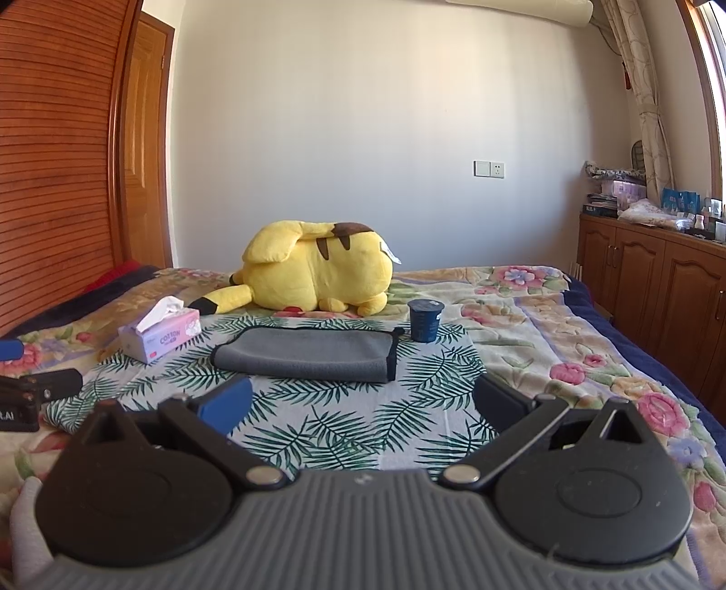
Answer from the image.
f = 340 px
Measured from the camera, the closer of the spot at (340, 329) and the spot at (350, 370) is the spot at (350, 370).
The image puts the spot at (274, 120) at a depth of 1.65 m.
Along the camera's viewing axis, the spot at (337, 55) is 1.50 m out.
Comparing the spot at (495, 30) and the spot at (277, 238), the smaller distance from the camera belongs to the spot at (277, 238).
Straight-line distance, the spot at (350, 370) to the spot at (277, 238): 0.44 m.
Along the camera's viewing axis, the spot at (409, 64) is 1.49 m out.
